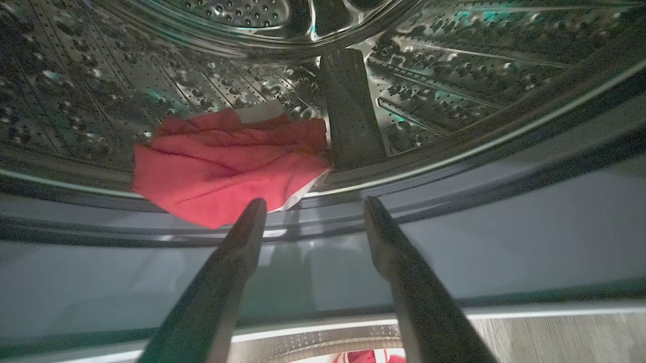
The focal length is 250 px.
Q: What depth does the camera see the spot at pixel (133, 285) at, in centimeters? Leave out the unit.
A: 14.9
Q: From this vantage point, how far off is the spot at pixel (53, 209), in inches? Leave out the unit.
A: 5.9
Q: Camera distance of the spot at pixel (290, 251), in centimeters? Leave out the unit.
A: 15.4
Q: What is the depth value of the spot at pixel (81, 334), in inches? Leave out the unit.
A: 5.1
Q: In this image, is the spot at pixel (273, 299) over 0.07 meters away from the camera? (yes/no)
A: Yes.
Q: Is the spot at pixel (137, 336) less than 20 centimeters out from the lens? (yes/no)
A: Yes.
